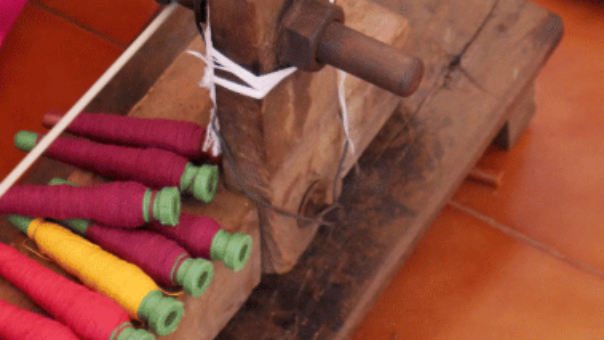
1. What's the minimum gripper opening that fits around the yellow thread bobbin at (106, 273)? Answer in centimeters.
2.4
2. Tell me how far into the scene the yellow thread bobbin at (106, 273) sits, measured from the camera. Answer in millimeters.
843
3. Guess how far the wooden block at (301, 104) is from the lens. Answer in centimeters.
86.4
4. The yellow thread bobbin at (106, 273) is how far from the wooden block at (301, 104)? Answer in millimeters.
160
